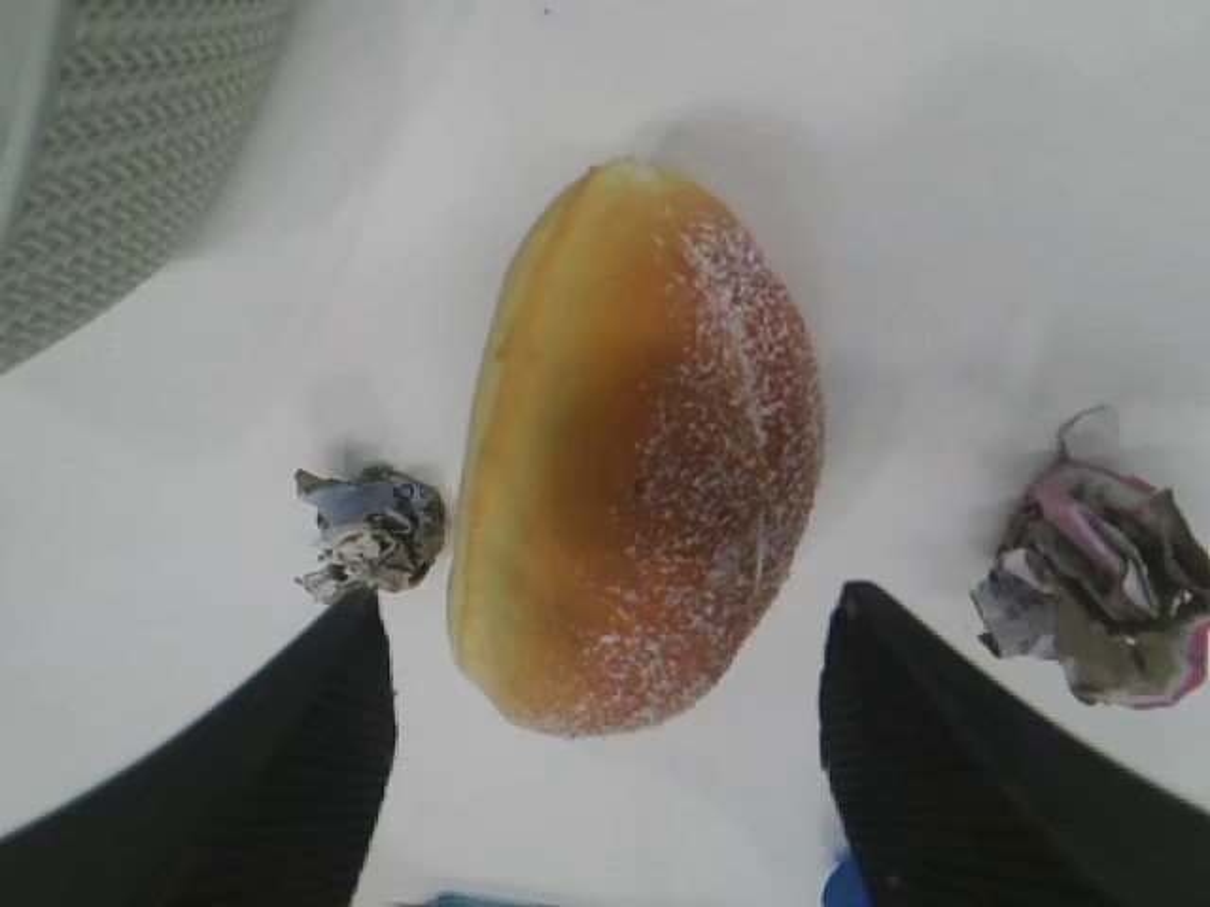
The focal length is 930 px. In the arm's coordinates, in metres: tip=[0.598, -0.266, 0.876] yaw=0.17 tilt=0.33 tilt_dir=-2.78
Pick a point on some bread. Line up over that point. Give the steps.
Bread: pixel (639, 444)
Going straight down, the gripper lands at: (648, 514)
Gap right in the image ~ -0.003 m
Gap up in the image ~ 0.011 m
Image right, in the arm's axes = (cos(yaw), sin(yaw)) = (cos(0.17), sin(0.17)) = (0.986, 0.169)
Image up, in the arm's axes = (-sin(yaw), cos(yaw)) = (-0.169, 0.986)
Move = gap right * image right + gap up * image up = -0.003 * (0.986, 0.169) + 0.011 * (-0.169, 0.986) = (-0.005, 0.010) m
Target = tip + move = (0.598, -0.266) + (-0.005, 0.010) = (0.593, -0.256) m
Length of the move = sqrt((-0.005)**2 + 0.010**2) = 0.011 m
Lined up before moving (within 0.02 m)? 0.011 < 0.02, so yes
